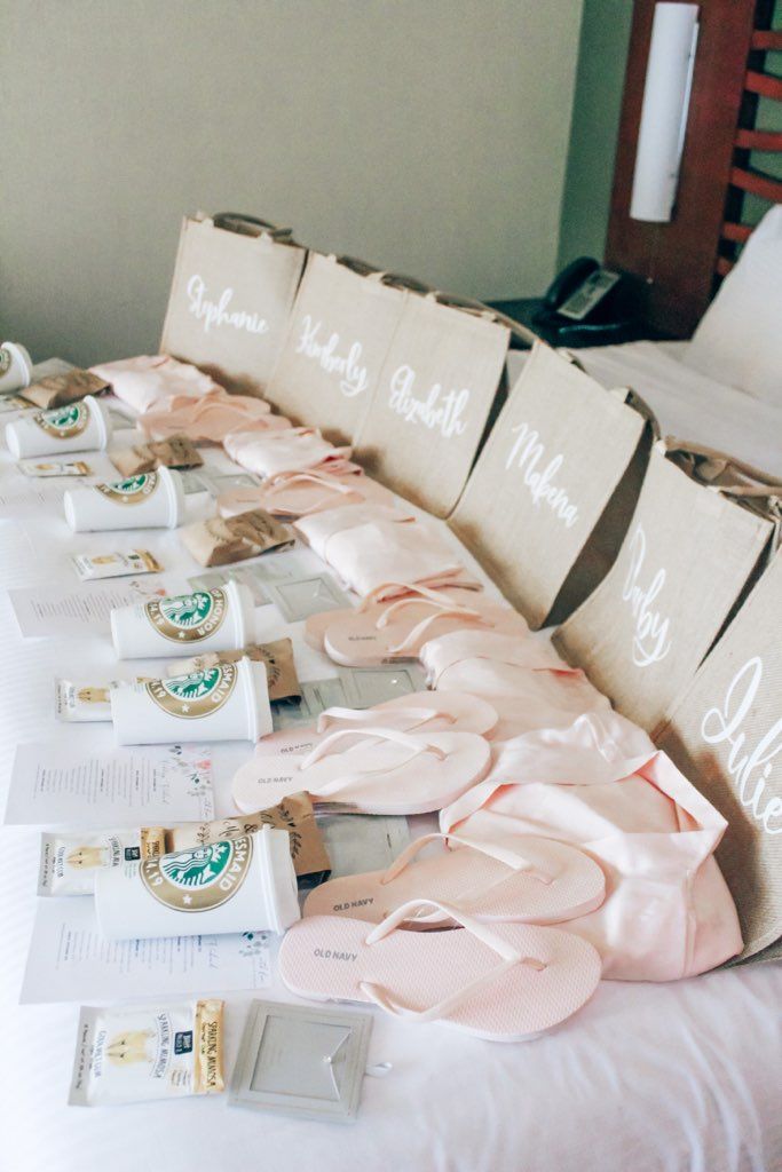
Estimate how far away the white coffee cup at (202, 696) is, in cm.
121.3
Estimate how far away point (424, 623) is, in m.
1.453
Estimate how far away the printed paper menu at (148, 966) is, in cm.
93.4
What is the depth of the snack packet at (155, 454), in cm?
198.1
